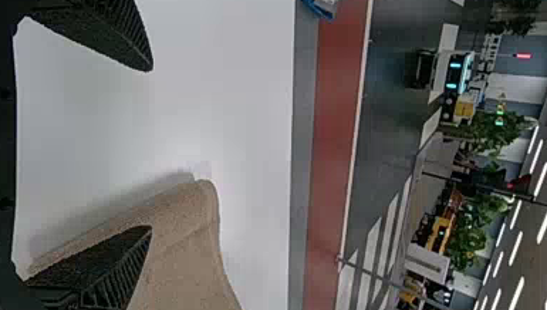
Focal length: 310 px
The spot at pixel column 293, row 239 or the spot at pixel column 500, row 302: which one is nearer the camera?
The spot at pixel column 293, row 239.
Determine the distance from the towel located at column 186, row 256 to the spot at pixel column 338, row 16.
224 cm.
what depth is the towel located at column 186, row 256 at
35 cm.
Can you tell if the spot at pixel column 338, row 16 is closer to the camera than the spot at pixel column 435, row 138? True or false?
True.
Please estimate how far the spot at pixel column 378, row 262 lies from the spot at pixel column 182, row 221.
538 cm.
When you look at this photo, can you tell me which of the two, the spot at pixel column 328, row 121 or the spot at pixel column 182, row 221, is positioned farther away from the camera that took it?
The spot at pixel column 328, row 121.
In the actual world, the spot at pixel column 328, row 121 is how far from the spot at pixel column 293, row 239?
99 cm.
